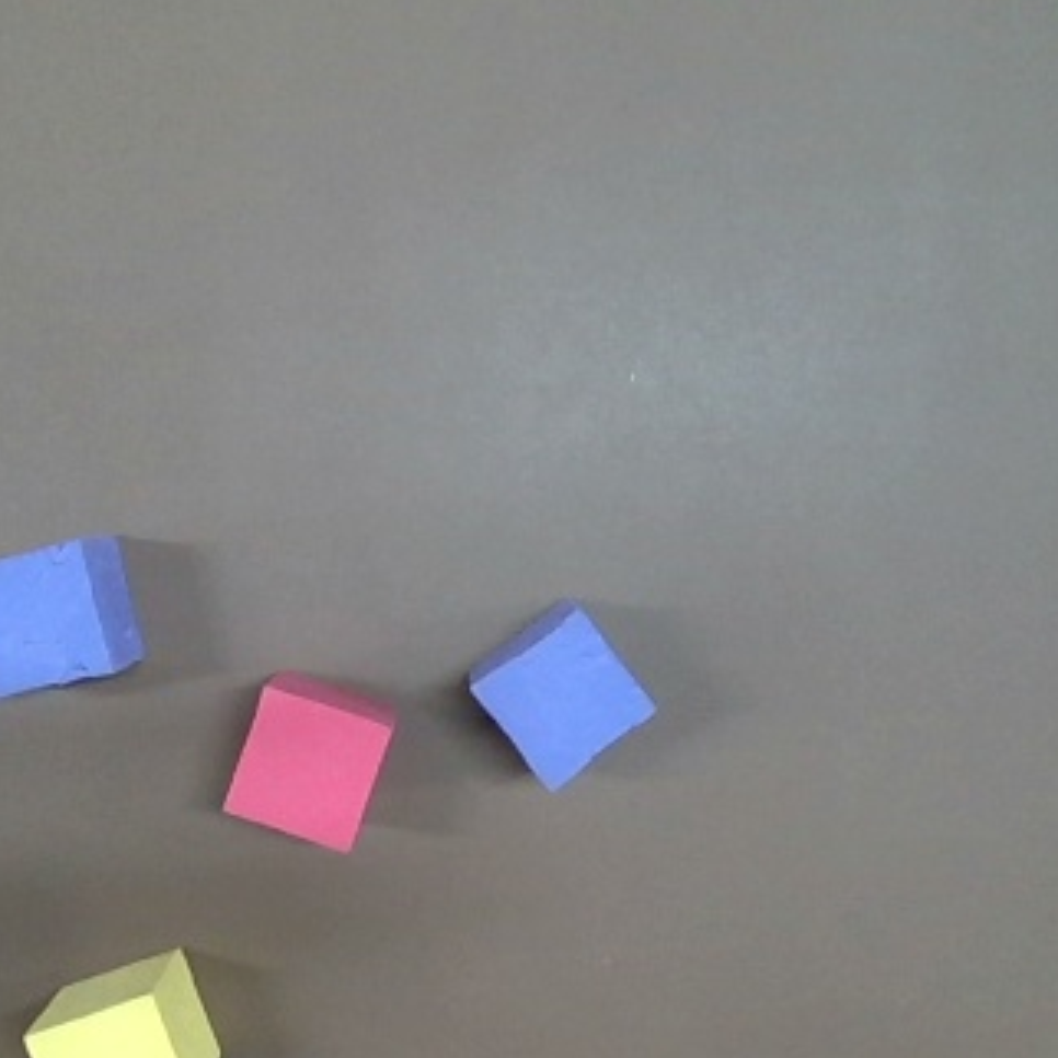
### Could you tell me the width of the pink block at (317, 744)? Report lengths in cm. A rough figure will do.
6 centimeters

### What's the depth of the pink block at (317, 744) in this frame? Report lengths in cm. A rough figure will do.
56 centimeters

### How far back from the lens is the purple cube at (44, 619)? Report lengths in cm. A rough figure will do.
55 centimeters

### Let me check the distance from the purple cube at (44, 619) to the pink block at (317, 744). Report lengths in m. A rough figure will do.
0.13 meters

